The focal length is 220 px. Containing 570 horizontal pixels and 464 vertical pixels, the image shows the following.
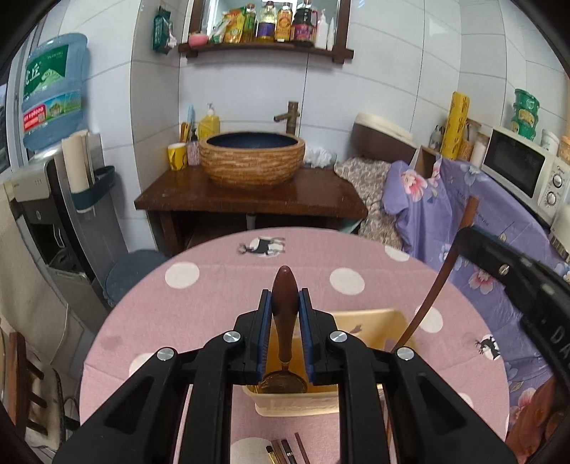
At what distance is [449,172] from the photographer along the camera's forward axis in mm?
773

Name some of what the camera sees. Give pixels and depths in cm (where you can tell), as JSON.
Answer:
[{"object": "cream plastic utensil holder", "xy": [370, 323], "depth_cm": 18.4}, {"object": "microwave", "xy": [524, 167]}, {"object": "woven-look basin", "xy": [251, 159], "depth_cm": 59.3}, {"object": "water dispenser", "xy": [53, 118]}, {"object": "table", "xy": [213, 296], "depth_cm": 35.7}]

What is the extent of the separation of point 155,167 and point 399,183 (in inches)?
35.84

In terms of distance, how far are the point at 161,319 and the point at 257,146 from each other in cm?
77.4

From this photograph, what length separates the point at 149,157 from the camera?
669 millimetres

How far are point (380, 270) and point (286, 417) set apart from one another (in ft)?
1.150

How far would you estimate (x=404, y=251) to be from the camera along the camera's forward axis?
0.679 metres

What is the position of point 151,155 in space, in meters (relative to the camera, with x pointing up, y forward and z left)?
(0.322, 0.681, 0.515)

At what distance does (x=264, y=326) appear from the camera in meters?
0.089

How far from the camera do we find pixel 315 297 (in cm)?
37.5

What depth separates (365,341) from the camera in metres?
0.199

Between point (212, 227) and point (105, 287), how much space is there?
1.798 feet

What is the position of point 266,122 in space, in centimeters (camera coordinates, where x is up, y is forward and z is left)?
(54.1, 90.9, 8.6)

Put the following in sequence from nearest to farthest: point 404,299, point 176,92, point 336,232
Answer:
1. point 404,299
2. point 336,232
3. point 176,92

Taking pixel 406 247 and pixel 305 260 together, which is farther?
pixel 406 247

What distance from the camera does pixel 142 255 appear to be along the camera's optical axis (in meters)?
0.757

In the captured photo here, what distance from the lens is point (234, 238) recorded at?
0.489 meters

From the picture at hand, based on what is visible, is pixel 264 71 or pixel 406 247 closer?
pixel 406 247
